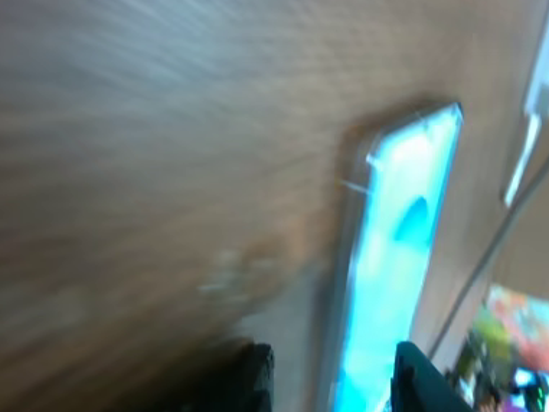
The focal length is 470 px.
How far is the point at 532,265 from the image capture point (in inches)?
28.69

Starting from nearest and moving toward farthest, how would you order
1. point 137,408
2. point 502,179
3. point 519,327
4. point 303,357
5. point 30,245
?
point 30,245 → point 137,408 → point 303,357 → point 502,179 → point 519,327

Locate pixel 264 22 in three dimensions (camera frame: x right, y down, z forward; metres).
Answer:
(-0.001, -0.027, 0.070)

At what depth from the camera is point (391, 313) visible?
0.509 feet

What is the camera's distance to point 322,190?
10.3 cm

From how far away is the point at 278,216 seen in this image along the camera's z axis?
3.58 inches

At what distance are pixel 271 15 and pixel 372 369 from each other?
126 mm

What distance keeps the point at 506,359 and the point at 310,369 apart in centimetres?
272.1

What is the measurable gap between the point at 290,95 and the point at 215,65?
0.067 feet

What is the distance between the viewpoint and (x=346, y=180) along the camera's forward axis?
11.2 centimetres

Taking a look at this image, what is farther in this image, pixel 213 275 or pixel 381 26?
pixel 381 26

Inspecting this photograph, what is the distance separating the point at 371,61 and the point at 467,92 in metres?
0.111

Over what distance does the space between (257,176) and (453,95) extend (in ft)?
0.410

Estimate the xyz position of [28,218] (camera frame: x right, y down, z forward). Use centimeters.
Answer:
(-2.4, 0.1, 5.0)

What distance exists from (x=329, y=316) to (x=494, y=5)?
157 millimetres

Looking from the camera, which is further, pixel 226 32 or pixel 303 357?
pixel 303 357

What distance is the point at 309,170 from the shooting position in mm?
95

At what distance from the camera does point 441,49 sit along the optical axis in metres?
0.145

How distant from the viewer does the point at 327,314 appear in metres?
0.128

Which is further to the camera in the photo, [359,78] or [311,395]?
[311,395]

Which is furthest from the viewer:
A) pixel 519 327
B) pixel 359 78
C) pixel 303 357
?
pixel 519 327

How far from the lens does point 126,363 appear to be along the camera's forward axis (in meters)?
0.068

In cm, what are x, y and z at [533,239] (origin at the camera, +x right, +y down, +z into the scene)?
(42.6, 5.6, 71.8)
